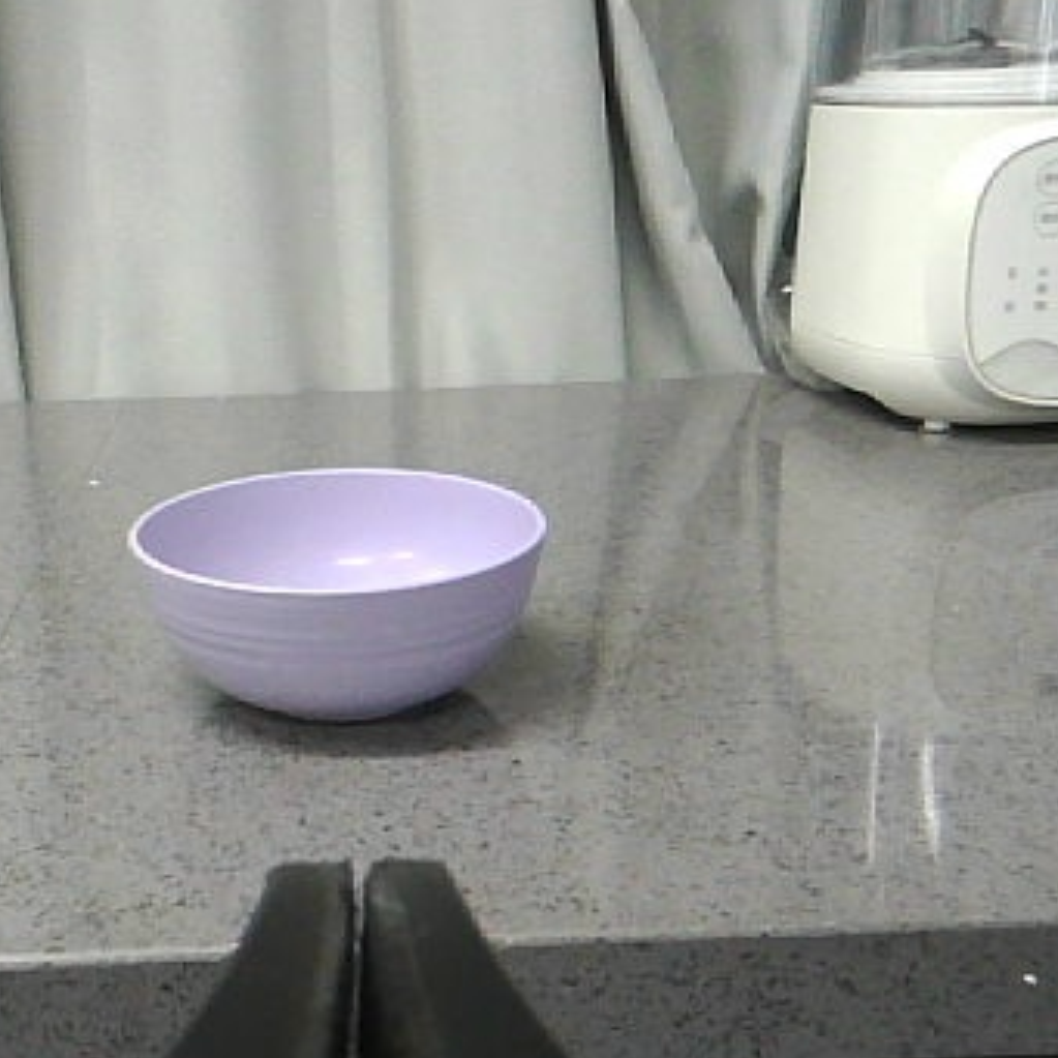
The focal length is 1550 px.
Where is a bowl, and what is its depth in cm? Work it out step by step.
Position in the image: (333, 594)
Edge pixels: (150, 594), (529, 594)
Apparent size = 529 - 150 = 379 px
Physical size ~ 11.4 cm
Depth = focal length * physical size / apparent size = 1550 * 11.4 / 379 = 46.6 cm
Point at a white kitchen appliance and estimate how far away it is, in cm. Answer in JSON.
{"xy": [1028, 212], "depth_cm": 74.8}
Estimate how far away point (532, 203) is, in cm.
95.4
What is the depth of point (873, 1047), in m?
0.39
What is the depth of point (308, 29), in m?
0.93
